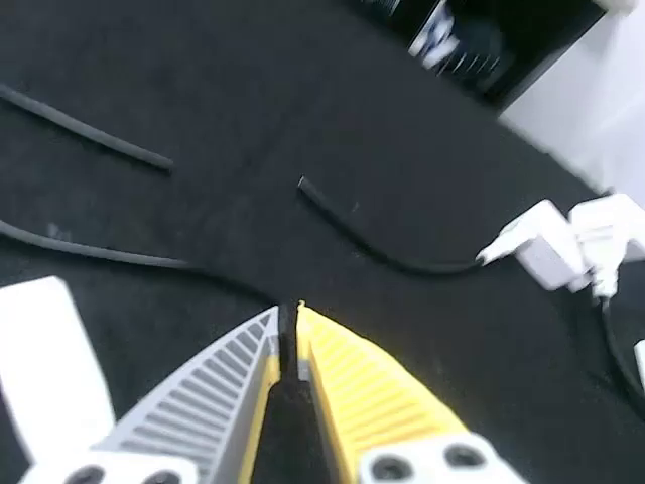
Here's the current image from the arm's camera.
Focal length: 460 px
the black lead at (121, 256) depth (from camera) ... 17.3 cm
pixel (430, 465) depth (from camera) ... 7.3 cm
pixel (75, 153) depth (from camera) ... 19.0 cm
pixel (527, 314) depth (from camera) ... 26.9 cm
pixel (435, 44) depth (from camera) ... 78.2 cm
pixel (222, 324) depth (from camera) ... 18.0 cm
